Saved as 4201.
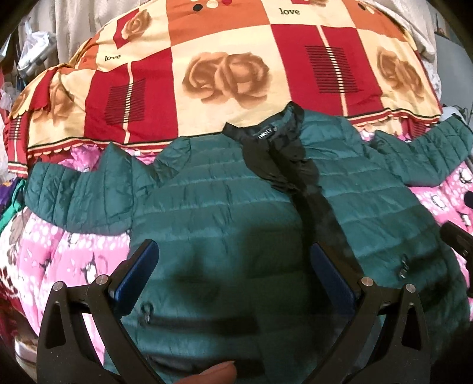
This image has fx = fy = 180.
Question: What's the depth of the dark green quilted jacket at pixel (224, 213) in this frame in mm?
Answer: I'd estimate 219 millimeters.

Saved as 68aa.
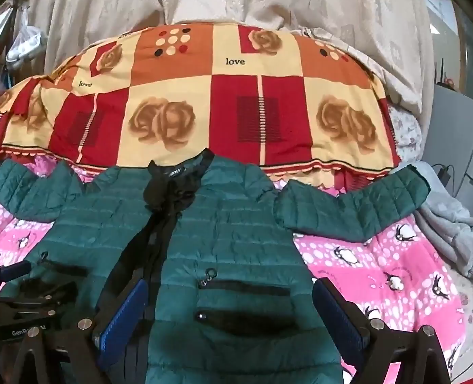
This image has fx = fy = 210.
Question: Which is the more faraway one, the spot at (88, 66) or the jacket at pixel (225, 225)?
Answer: The spot at (88, 66), it's more distant.

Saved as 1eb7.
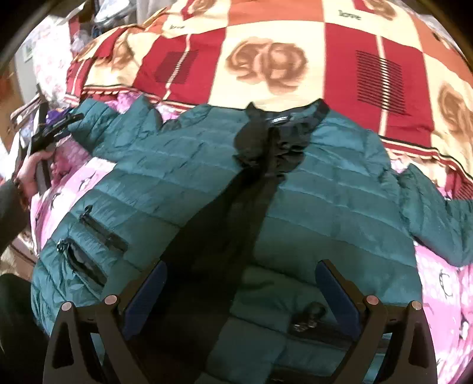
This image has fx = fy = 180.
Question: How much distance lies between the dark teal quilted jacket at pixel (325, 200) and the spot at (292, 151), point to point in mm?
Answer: 101 millimeters

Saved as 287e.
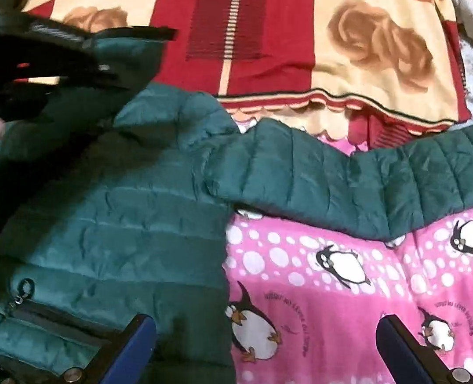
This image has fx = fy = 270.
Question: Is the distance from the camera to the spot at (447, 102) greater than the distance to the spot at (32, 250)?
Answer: yes

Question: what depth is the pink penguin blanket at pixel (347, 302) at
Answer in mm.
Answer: 200 millimeters, roughly.

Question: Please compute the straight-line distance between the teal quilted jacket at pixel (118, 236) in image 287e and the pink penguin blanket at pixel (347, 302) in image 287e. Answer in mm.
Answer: The distance is about 191 millimeters.

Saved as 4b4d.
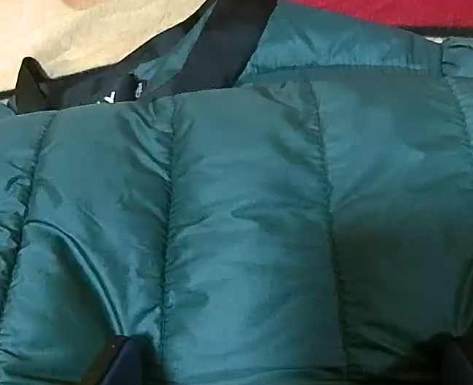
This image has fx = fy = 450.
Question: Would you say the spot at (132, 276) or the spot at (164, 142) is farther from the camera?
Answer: The spot at (164, 142) is the more distant one.

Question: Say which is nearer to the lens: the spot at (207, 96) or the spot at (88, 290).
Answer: The spot at (88, 290) is closest.

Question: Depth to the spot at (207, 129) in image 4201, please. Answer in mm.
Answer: I'd estimate 405 millimeters.

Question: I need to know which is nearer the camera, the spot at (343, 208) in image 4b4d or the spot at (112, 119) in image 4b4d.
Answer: The spot at (343, 208) in image 4b4d is closest.

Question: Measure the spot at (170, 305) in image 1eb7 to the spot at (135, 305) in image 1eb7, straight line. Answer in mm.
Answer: It's about 57 millimeters.

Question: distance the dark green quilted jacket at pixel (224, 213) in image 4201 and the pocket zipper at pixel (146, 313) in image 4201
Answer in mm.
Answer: Just about 146 millimeters.

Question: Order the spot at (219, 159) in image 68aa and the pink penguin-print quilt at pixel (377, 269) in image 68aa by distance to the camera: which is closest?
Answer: It's the pink penguin-print quilt at pixel (377, 269) in image 68aa.

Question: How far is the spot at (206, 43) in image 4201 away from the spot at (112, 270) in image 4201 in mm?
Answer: The distance is about 517 millimeters.

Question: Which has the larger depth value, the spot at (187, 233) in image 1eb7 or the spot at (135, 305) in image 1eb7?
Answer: I think the spot at (187, 233) in image 1eb7.

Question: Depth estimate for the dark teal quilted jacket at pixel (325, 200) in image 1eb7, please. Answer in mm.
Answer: About 187 millimeters from the camera.

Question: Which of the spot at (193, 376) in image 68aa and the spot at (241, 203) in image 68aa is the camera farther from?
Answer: That's the spot at (241, 203) in image 68aa.

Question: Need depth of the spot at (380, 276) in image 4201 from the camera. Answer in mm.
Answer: Somewhere near 125 millimeters.

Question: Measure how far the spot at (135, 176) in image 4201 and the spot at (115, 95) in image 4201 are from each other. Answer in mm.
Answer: It's about 323 millimeters.

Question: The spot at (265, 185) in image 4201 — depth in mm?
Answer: I'd say 250 millimeters.

